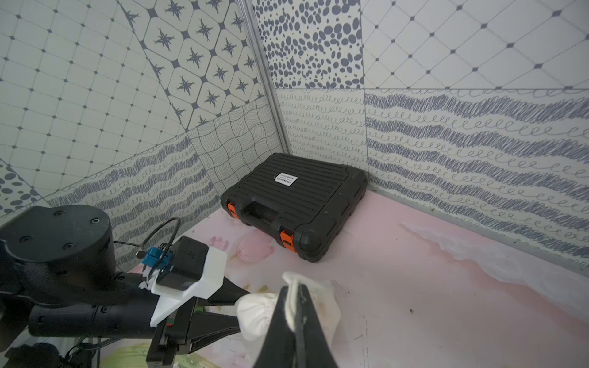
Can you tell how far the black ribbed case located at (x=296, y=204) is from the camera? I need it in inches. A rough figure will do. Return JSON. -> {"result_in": 21}
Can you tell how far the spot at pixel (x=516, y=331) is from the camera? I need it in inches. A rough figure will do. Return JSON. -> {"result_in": 12}
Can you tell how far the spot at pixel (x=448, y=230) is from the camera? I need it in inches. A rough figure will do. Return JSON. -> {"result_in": 18}
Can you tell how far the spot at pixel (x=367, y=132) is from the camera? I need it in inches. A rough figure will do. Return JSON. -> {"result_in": 22}
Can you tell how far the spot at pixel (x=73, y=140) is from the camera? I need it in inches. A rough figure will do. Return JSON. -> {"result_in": 20}
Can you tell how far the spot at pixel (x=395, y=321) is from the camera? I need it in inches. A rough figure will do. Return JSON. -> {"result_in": 14}
